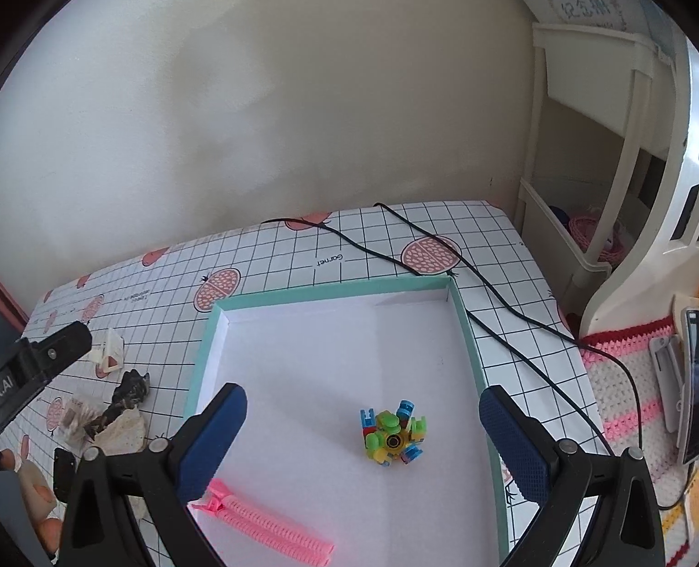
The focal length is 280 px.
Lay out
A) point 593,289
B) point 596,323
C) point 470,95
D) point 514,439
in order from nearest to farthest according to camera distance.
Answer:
1. point 514,439
2. point 596,323
3. point 593,289
4. point 470,95

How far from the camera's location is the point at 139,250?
0.509 meters

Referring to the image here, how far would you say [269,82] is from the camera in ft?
1.010

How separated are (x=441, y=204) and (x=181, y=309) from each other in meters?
0.368

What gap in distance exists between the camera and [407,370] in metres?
0.211

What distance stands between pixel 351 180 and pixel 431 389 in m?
0.344

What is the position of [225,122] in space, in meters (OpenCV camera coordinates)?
(-0.190, -0.247, 0.346)

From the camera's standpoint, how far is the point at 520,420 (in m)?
0.071

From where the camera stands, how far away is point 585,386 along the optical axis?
167 millimetres

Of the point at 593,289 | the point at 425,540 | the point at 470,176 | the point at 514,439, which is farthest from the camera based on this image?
the point at 470,176

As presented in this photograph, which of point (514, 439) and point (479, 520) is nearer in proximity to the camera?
point (514, 439)

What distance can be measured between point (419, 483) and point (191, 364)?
239mm

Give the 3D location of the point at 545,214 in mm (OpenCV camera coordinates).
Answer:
(275, -104, 319)

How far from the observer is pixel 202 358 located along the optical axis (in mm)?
218

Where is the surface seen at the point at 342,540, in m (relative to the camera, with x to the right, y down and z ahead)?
(-0.007, 0.171, 0.128)

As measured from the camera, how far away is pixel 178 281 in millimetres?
346

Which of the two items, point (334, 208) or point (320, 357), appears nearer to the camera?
point (320, 357)

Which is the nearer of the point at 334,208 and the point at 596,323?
the point at 596,323

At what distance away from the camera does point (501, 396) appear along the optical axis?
8.5cm

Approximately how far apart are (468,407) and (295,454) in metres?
0.134

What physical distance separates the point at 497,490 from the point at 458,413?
68 mm

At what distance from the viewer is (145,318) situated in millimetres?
310

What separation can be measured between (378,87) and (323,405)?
38.8cm
